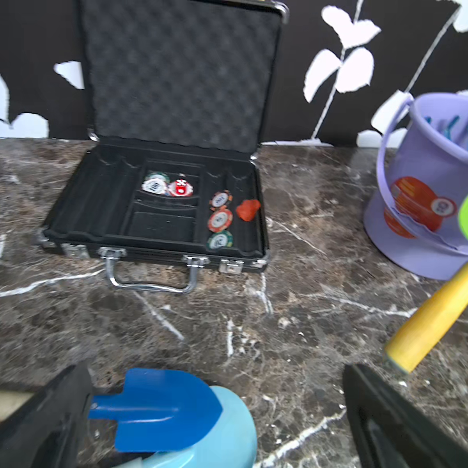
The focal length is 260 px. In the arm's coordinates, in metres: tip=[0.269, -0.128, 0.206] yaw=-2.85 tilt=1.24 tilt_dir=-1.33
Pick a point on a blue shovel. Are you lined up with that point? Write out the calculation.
Blue shovel: pixel (163, 413)
Going straight down, the gripper lands at: (188, 447)
Error right in the picture: about -0.024 m
Error up in the picture: about 0.023 m
Picture right, in the arm's axes = (cos(yaw), sin(yaw)) = (cos(-2.85), sin(-2.85)) = (-0.958, -0.287)
Picture up, in the arm's axes = (-sin(yaw), cos(yaw)) = (0.287, -0.958)
Move = error right * picture right + error up * picture up = -0.024 * (-0.958, -0.287) + 0.023 * (0.287, -0.958) = (0.030, -0.015) m
New position = tip + move = (0.269, -0.128) + (0.030, -0.015) = (0.299, -0.143) m
Length of the move = sqrt(0.030^2 + (-0.015)^2) = 0.034 m
Lined up (within 0.02 m)? 0.034 >= 0.02, so no
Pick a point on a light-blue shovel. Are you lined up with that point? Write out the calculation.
Light-blue shovel: pixel (232, 438)
Going straight down, the gripper lands at: (188, 447)
Error right in the picture: about 0.039 m
Error up in the picture: about 0.007 m
Picture right, in the arm's axes = (cos(yaw), sin(yaw)) = (cos(-2.85), sin(-2.85)) = (-0.958, -0.287)
Picture up, in the arm's axes = (-sin(yaw), cos(yaw)) = (0.287, -0.958)
Move = error right * picture right + error up * picture up = 0.039 * (-0.958, -0.287) + 0.007 * (0.287, -0.958) = (-0.035, -0.018) m
New position = tip + move = (0.269, -0.128) + (-0.035, -0.018) = (0.234, -0.146) m
Length of the move = sqrt((-0.035)^2 + (-0.018)^2) = 0.039 m
Lined up (within 0.02 m)? 0.039 >= 0.02, so no
